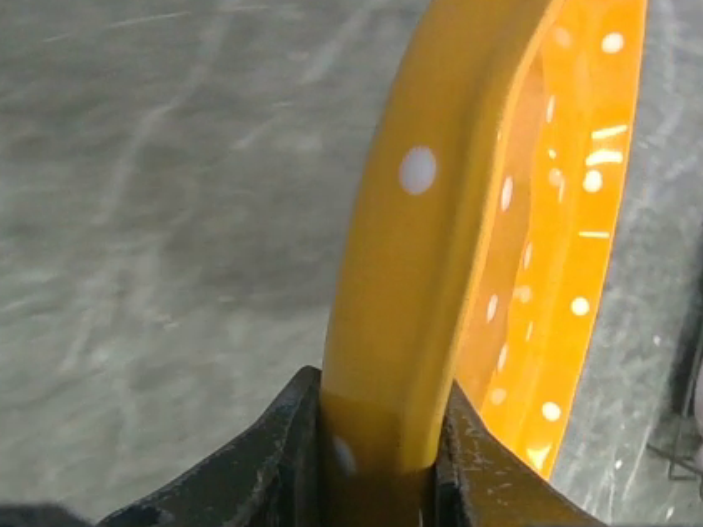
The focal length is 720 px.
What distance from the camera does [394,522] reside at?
108 mm

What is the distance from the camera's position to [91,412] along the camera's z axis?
0.274 meters

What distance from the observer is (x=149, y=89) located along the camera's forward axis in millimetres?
272

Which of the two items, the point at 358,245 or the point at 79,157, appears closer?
the point at 358,245

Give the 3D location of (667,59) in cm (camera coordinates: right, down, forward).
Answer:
(21.2, -13.7, 47.2)

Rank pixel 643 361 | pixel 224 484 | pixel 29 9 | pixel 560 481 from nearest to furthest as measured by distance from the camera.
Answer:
pixel 224 484 → pixel 29 9 → pixel 560 481 → pixel 643 361

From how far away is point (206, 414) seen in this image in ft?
0.988

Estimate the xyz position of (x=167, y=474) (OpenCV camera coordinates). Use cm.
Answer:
(-7.4, 8.6, 29.4)

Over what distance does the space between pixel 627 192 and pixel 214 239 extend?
29.2 centimetres

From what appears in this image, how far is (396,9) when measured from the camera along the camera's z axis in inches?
13.16

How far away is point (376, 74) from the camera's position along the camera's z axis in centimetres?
33.2

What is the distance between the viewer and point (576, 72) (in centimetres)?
21.7

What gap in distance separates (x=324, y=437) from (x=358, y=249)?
29 mm

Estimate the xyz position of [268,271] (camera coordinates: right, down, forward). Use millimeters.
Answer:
(-35, 3, 311)

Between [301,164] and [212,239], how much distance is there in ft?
0.169

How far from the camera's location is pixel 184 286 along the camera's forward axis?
11.39 inches

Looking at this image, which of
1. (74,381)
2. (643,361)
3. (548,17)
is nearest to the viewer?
(548,17)

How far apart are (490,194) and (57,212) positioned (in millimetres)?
199

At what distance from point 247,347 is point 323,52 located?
0.130 meters

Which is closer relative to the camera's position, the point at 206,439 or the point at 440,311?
the point at 440,311

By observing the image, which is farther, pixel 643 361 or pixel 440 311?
pixel 643 361

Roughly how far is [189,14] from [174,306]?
4.33 inches

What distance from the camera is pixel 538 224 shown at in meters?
0.240
